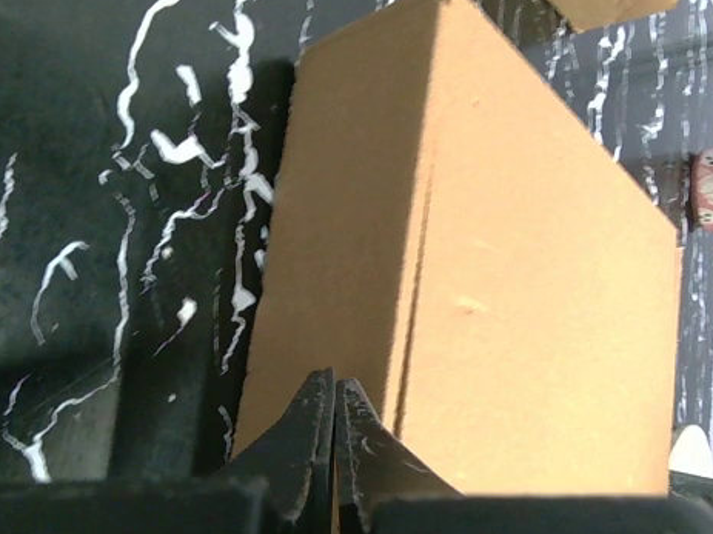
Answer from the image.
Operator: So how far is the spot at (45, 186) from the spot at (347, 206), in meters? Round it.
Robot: 0.08 meters
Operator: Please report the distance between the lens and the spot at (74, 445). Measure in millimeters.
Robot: 151 millimeters
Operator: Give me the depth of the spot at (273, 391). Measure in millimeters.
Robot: 180 millimeters
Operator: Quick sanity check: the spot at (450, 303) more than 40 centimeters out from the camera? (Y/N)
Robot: N
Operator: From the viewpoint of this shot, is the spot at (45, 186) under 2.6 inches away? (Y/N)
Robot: N
